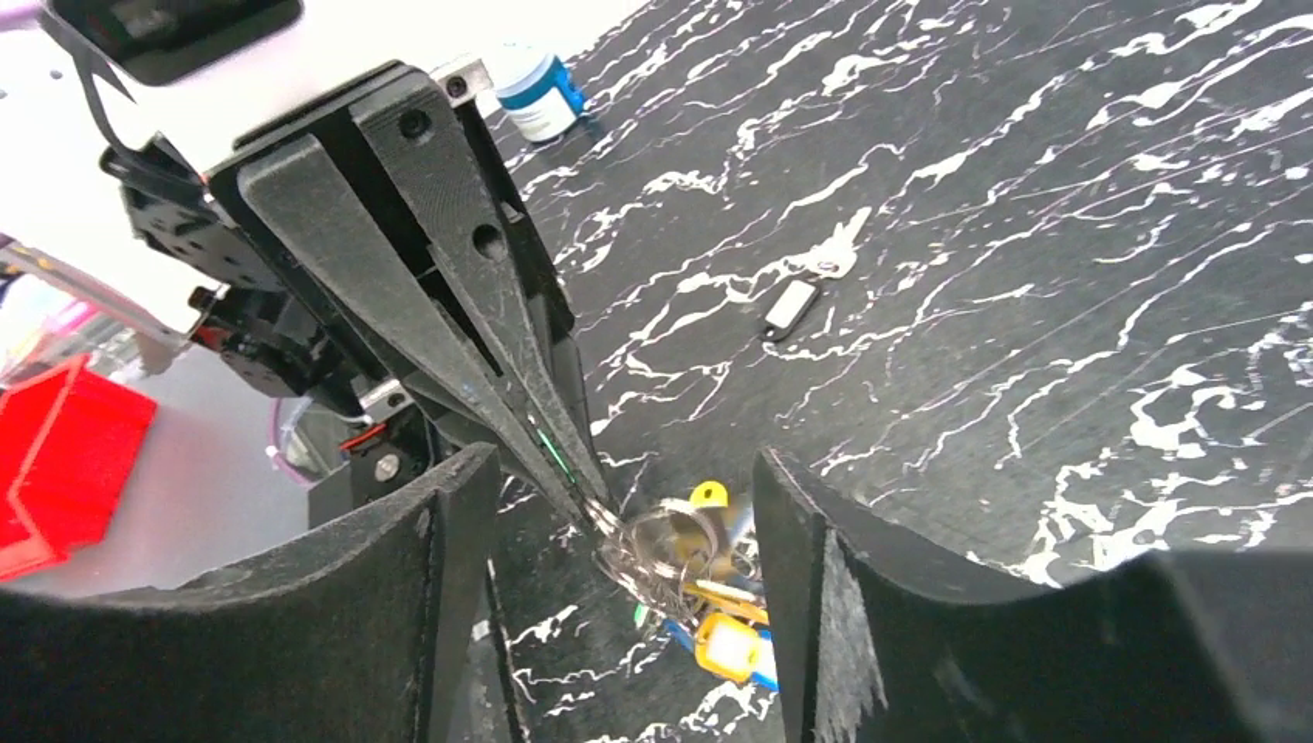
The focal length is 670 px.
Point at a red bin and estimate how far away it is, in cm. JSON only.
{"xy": [75, 418], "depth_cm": 58.3}
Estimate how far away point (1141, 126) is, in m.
0.349
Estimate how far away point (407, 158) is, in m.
0.165
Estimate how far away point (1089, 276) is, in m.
0.321
